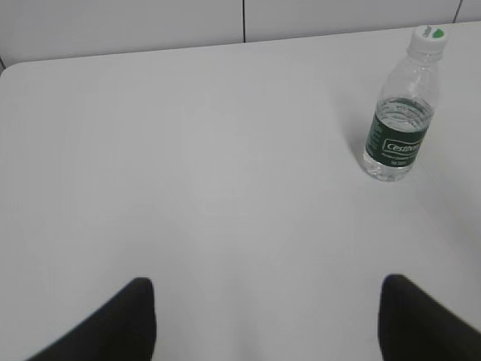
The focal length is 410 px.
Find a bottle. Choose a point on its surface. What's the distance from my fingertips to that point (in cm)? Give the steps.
Where the fingertips would meet: at (267, 306), depth: about 12.0 cm
Bottle: at (402, 111), depth: about 42.1 cm
Ahead = object depth - fingertip depth = 42.1 - 12.0 = 30.1 cm
Right of the fingertips: about 14.5 cm
Down from the fingertips: about -11.1 cm
Total distance = sqrt(ahead^2 + right^2 + down^2) = sqrt(30.1^2 + 14.5^2 + (-11.1)^2) = 35.2 cm
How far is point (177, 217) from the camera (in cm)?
46.4
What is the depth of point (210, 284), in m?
0.405
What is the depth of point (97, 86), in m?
0.648
